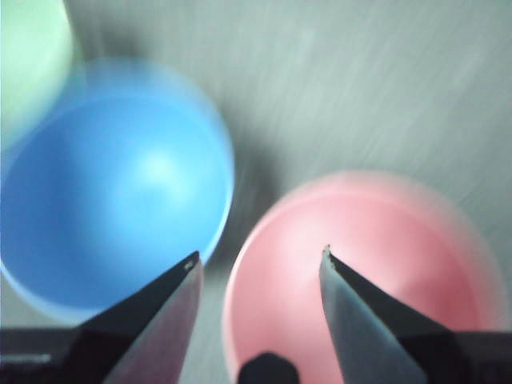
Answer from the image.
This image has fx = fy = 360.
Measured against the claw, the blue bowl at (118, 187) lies left.
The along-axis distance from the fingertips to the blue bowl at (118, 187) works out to 141 millimeters.
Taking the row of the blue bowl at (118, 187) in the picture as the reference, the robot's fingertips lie below it.
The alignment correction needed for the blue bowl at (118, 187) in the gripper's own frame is 109 millimeters to the left and 24 millimeters down.
